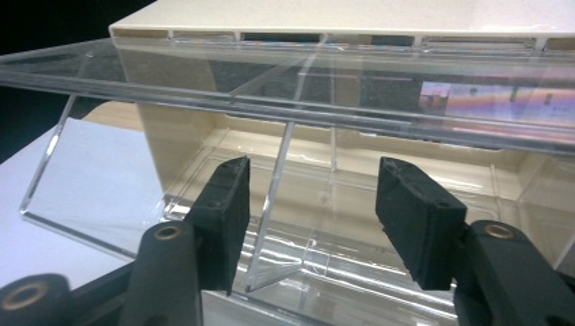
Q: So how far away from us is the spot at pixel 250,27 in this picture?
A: 156 mm
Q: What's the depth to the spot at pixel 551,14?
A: 130 mm
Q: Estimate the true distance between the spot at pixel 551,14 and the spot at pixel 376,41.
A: 75 mm
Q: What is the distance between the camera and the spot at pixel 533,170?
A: 204 mm
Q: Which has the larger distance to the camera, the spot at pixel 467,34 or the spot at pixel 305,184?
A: The spot at pixel 305,184
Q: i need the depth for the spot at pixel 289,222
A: 235 mm
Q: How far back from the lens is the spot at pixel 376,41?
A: 140 mm
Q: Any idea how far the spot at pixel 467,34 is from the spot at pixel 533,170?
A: 138 mm
